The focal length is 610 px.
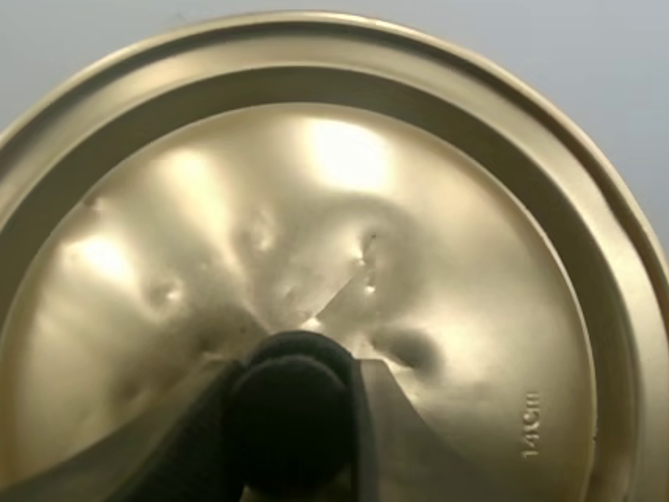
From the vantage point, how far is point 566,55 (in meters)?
0.415

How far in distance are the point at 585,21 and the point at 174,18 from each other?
10.98 inches

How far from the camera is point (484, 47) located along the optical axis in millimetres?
408

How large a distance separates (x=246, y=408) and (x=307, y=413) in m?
0.011

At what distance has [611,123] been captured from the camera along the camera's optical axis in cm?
42.8

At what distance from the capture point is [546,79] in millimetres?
417

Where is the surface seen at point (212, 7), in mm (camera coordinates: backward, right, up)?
(-388, -78, 156)

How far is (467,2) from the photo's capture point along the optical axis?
1.324ft

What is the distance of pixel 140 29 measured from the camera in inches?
15.21

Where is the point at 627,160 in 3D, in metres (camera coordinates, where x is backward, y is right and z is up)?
(-0.432, 0.214, 0.066)

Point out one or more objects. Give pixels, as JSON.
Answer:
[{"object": "golden lid", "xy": [281, 284]}]

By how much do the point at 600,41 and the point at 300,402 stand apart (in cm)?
40.2

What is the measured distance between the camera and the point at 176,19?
38.7 cm

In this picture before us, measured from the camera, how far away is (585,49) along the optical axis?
417 mm
